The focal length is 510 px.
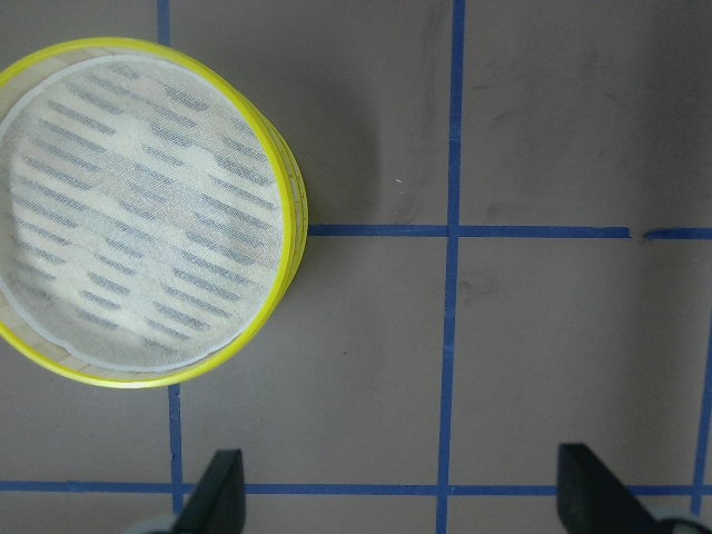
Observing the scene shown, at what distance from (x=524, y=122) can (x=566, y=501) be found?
351 mm

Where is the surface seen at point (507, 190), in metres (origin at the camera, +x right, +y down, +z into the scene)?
(0.123, -0.062, 0.436)

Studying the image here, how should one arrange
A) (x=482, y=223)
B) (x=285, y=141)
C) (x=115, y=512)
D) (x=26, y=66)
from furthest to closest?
(x=115, y=512)
(x=482, y=223)
(x=285, y=141)
(x=26, y=66)

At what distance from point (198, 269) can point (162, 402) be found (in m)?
0.17

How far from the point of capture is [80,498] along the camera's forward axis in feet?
1.55

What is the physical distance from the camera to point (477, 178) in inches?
17.10

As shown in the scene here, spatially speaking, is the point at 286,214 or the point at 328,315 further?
the point at 328,315

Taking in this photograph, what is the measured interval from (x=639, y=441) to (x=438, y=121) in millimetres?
341

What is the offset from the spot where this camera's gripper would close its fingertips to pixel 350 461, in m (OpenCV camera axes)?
(-0.021, 0.120, 0.309)

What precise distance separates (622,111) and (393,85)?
0.632 feet

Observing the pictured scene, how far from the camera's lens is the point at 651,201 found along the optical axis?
1.438 feet

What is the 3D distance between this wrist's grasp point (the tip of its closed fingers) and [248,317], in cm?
22.1

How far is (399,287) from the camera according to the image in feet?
1.47

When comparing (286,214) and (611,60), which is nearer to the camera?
(286,214)

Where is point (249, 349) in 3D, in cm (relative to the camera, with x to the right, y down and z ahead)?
(-10.0, 7.6, 45.4)

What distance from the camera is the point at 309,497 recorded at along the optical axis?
1.555ft

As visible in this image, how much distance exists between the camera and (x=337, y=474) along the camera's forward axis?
0.47 m

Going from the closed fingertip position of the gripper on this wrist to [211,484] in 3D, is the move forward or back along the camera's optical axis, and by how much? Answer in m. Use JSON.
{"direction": "back", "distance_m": 0.036}

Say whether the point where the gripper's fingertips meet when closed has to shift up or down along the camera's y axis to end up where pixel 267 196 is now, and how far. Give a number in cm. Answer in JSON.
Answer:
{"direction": "up", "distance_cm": 10.6}

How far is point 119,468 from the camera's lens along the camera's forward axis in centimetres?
46.9

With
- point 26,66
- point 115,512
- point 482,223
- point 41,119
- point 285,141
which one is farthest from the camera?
point 115,512

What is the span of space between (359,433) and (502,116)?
11.94 inches

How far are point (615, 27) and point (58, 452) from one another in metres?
0.61

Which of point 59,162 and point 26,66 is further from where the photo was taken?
point 59,162

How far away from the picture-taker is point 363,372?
1.501ft

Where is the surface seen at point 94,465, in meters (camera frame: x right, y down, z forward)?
(-0.246, 0.185, 0.468)

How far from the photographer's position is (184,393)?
1.507 ft
